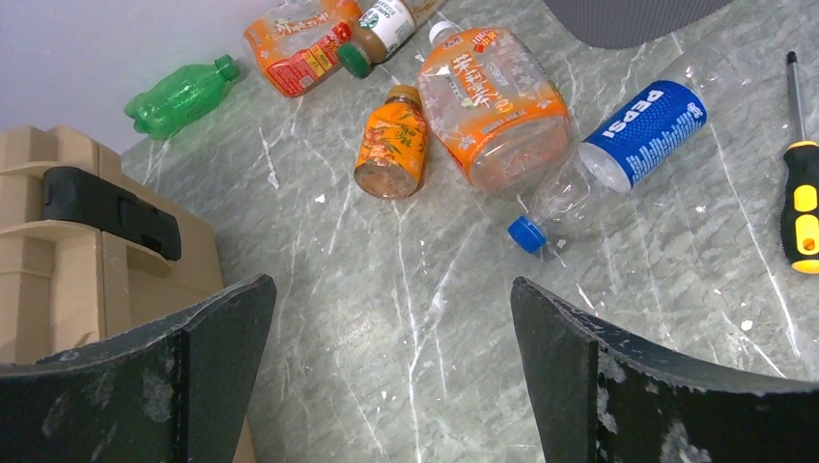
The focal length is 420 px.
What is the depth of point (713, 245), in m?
0.326
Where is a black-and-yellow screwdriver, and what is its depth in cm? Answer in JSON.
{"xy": [800, 212], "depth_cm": 29.2}
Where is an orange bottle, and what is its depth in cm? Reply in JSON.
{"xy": [393, 144], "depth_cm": 39.0}
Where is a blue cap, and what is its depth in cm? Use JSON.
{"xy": [524, 231], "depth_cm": 34.4}
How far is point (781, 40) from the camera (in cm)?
36.5
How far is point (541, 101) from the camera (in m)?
0.342
